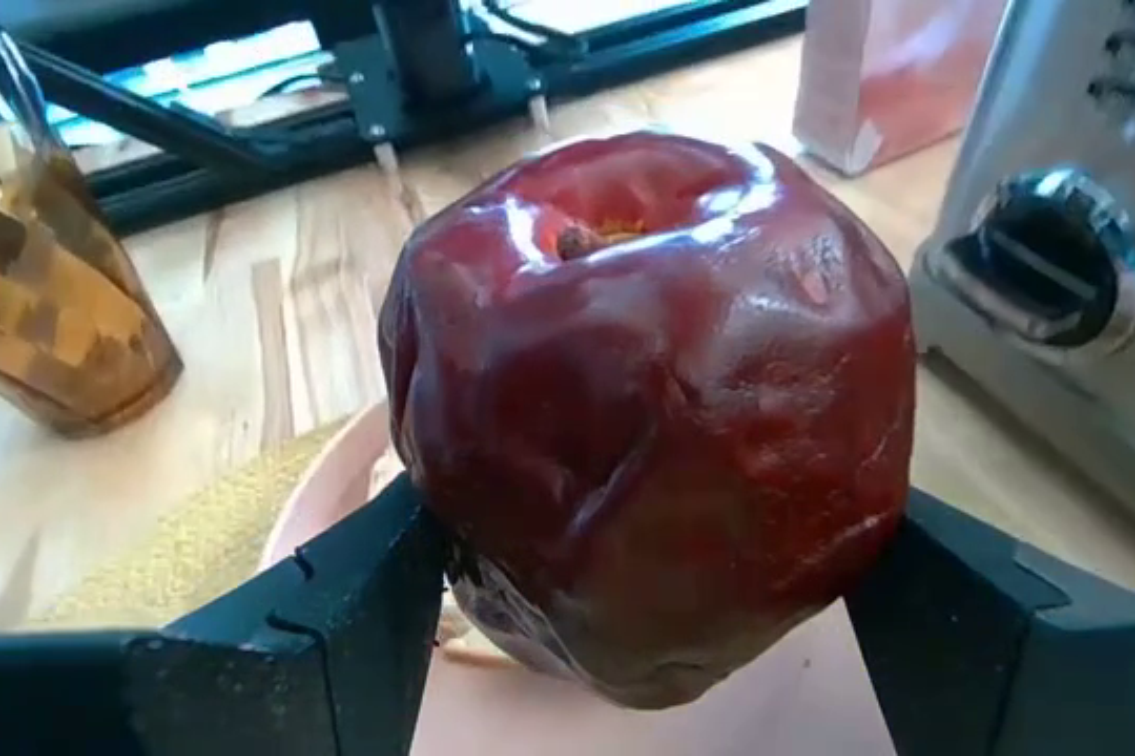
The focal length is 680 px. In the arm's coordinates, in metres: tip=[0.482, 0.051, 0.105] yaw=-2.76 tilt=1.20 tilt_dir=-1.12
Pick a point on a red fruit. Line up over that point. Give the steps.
Red fruit: at (648, 324)
Going straight down, the gripper lands at: (635, 496)
Gap right in the picture ≈ 0.006 m
Gap up in the picture ≈ -0.018 m, after correcting for the viewing angle (in raw pixels, the point is above the landing spot)
Picture right, in the arm's axes = (cos(yaw), sin(yaw)) = (cos(-2.76), sin(-2.76)) = (-0.928, -0.372)
Picture up, in the arm's axes = (-sin(yaw), cos(yaw)) = (0.372, -0.928)
Move = gap right × picture right + gap up × picture up = 0.006 × (-0.928, -0.372) + (-0.018) × (0.372, -0.928) = (-0.012, 0.014) m
Target = tip + move = (0.482, 0.051) + (-0.012, 0.014) = (0.470, 0.065) m
Length of the move = √((-0.012)² + 0.014²) = 0.018 m
Lined up to begin with (within 0.02 m)? 0.018 < 0.02, so yes
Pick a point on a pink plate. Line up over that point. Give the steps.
Pink plate: at (793, 706)
Going straight down, the gripper lands at: (635, 496)
Gap right in the picture ≈ 0.031 m
Gap up in the picture ≈ 0.004 m
Picture right, in the arm's axes = (cos(yaw), sin(yaw)) = (cos(-2.76), sin(-2.76)) = (-0.928, -0.372)
Picture up, in the arm's axes = (-sin(yaw), cos(yaw)) = (0.372, -0.928)
Move = gap right × picture right + gap up × picture up = 0.031 × (-0.928, -0.372) + 0.004 × (0.372, -0.928) = (-0.027, -0.015) m
Target = tip + move = (0.482, 0.051) + (-0.027, -0.015) = (0.455, 0.036) m
Length of the move = √((-0.027)² + (-0.015)²) = 0.031 m
Lined up to begin with (within 0.02 m)? 0.031 ≥ 0.02, so no
